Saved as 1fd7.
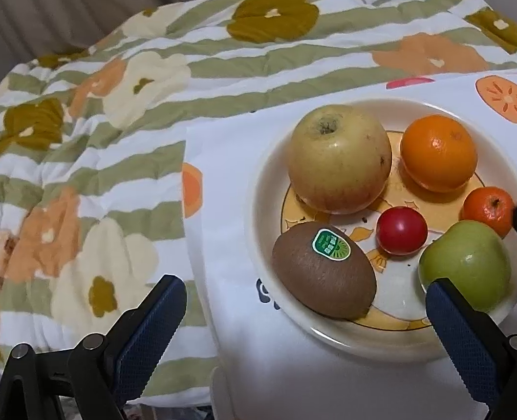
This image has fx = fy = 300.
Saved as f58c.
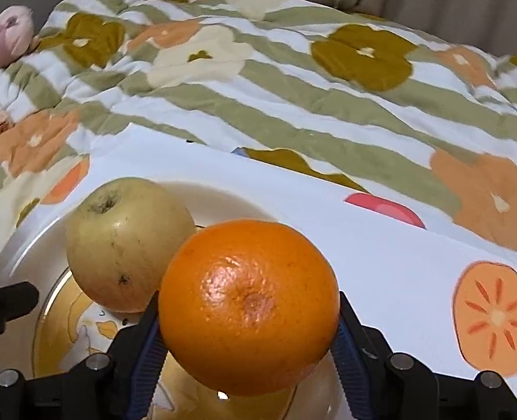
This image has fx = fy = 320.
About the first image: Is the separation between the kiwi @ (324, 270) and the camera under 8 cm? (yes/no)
no
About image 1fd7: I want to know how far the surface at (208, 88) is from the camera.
62.0 cm.
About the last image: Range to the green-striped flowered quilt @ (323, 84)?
62.9 cm, roughly.
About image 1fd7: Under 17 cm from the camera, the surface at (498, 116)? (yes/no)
no
